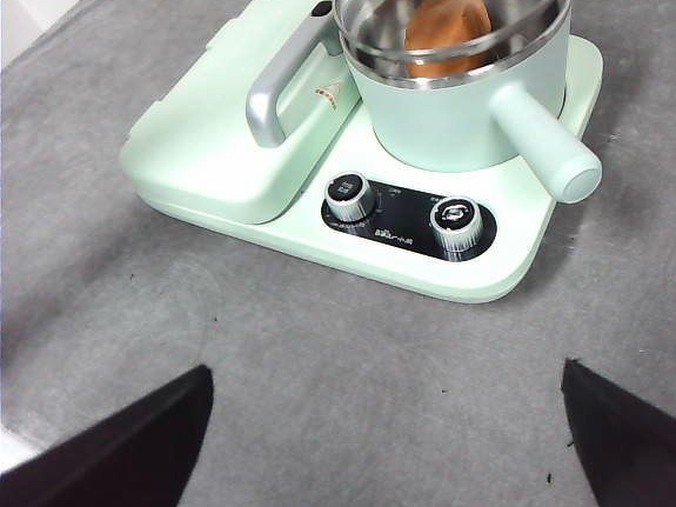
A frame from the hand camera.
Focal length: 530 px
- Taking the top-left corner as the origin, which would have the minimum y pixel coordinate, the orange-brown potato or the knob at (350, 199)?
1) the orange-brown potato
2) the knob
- 1
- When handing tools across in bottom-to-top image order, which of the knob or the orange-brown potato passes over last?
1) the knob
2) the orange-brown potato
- 2
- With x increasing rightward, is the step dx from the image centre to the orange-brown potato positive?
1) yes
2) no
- 1
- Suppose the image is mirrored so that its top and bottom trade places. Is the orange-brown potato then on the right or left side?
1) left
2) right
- 2
